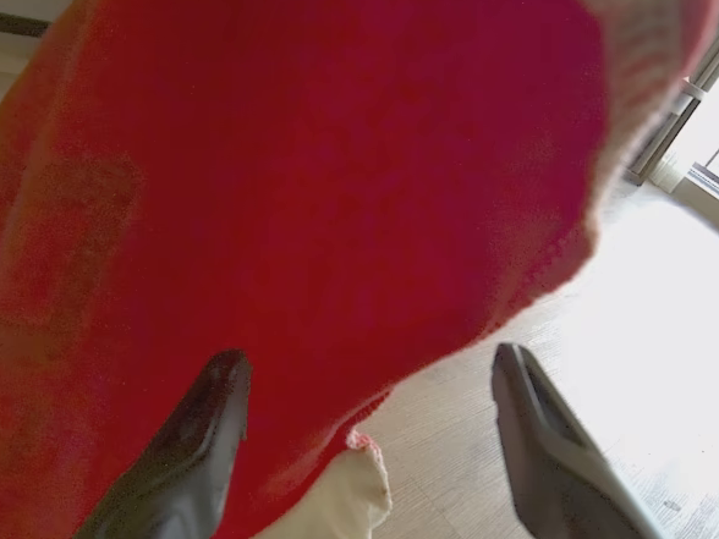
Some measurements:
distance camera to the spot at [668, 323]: 169 cm
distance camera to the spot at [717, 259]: 247 cm
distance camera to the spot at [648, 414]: 123 cm
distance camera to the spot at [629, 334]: 150 cm
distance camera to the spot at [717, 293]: 211 cm
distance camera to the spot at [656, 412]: 126 cm
